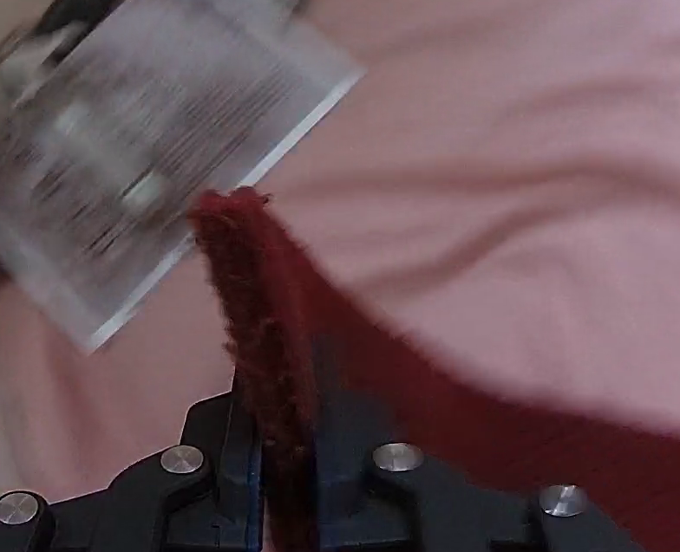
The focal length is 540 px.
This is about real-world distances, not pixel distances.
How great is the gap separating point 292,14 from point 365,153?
134 millimetres

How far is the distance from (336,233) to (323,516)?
6.33 inches

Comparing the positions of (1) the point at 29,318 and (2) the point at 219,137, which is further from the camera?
(2) the point at 219,137

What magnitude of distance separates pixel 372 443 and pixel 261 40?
0.244 meters

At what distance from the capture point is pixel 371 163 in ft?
0.781

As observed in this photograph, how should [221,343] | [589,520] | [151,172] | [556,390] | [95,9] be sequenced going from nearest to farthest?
[589,520] < [556,390] < [221,343] < [151,172] < [95,9]

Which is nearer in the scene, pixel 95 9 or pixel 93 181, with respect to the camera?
pixel 93 181

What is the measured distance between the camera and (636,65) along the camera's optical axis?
0.799ft

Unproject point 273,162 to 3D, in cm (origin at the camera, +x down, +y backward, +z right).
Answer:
(-5.4, -24.9, -3.1)

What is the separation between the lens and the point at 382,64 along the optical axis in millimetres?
272

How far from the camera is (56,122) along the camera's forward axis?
23.3 centimetres

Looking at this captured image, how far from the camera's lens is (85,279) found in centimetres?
22.2

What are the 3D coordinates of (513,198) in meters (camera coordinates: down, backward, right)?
(-0.031, -0.217, 0.074)

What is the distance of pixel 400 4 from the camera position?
29.8 centimetres

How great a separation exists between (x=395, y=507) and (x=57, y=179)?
0.735 ft

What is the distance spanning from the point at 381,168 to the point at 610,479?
0.160 m

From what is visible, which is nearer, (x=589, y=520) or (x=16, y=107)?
(x=589, y=520)

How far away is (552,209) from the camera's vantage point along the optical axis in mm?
211

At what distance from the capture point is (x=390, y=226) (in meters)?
0.220

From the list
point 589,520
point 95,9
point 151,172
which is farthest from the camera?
point 95,9

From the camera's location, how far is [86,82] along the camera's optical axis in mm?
244

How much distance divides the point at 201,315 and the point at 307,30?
0.194 m

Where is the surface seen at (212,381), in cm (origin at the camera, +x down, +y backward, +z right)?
(4.0, -19.4, -4.7)
